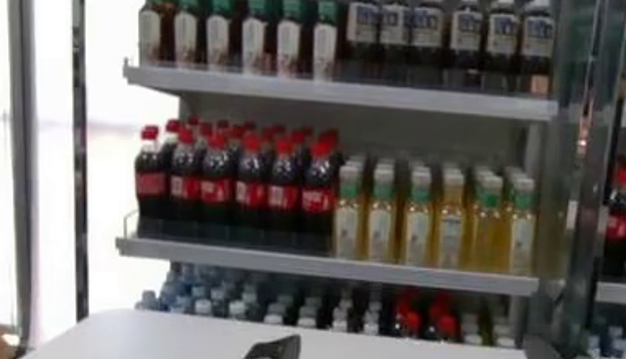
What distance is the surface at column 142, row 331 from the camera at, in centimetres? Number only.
57.8

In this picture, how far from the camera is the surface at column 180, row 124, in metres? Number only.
1.308

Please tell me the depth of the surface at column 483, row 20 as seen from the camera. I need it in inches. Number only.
43.5

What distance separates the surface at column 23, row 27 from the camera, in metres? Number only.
1.874

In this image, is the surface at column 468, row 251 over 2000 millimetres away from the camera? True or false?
false

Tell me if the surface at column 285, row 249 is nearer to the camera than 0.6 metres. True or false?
false

